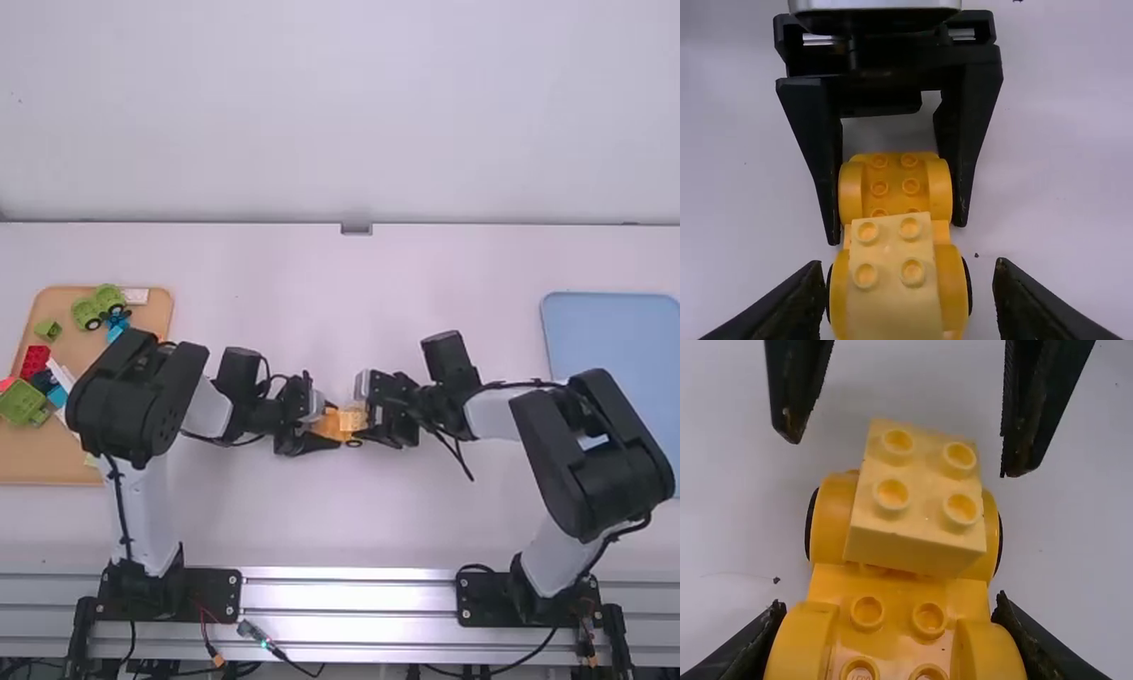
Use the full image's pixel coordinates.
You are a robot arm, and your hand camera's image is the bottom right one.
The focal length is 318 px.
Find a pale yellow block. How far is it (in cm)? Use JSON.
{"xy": [914, 503], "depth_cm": 7.8}
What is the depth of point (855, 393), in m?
0.187
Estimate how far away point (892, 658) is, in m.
0.080
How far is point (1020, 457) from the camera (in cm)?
8.4
